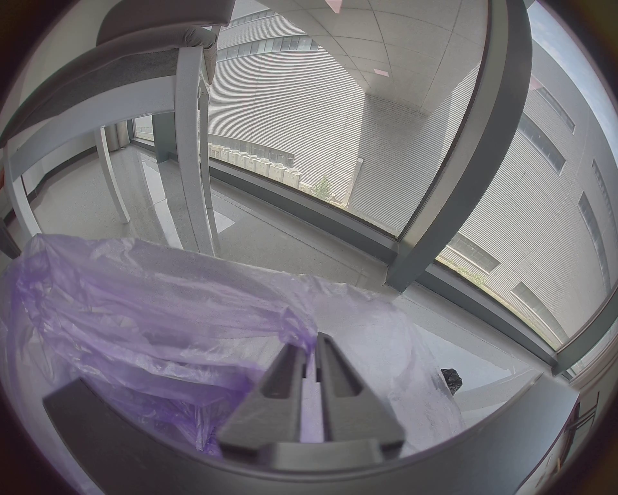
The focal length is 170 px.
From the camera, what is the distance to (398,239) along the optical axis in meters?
0.50

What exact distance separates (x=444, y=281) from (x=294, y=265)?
0.48 metres

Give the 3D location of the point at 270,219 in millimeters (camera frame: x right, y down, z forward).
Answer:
(-125, -101, 546)

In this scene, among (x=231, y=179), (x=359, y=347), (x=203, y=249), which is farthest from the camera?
(x=231, y=179)

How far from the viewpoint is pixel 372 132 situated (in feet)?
1.28

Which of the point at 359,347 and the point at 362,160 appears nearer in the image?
the point at 359,347

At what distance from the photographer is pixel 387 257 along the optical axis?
1.581 feet

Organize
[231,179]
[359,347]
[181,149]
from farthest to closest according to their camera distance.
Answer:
[231,179]
[359,347]
[181,149]

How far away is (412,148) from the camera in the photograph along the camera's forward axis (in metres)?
0.36

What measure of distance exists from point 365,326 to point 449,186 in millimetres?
351

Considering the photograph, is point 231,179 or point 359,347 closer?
point 359,347

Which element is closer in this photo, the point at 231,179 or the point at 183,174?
the point at 183,174

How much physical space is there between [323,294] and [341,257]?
14.2cm

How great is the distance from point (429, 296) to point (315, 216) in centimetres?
44.9

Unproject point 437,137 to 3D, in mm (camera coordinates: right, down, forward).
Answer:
(328, -284, 306)

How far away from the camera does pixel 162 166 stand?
0.74 metres

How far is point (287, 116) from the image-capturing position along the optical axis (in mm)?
477

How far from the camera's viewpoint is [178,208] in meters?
0.51

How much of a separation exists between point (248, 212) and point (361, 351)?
0.52m

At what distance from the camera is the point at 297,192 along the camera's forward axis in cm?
60.2

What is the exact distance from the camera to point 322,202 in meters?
0.59

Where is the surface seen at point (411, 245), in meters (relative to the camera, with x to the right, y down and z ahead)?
(0.261, -0.010, 0.381)

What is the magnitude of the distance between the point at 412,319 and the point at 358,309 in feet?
0.52
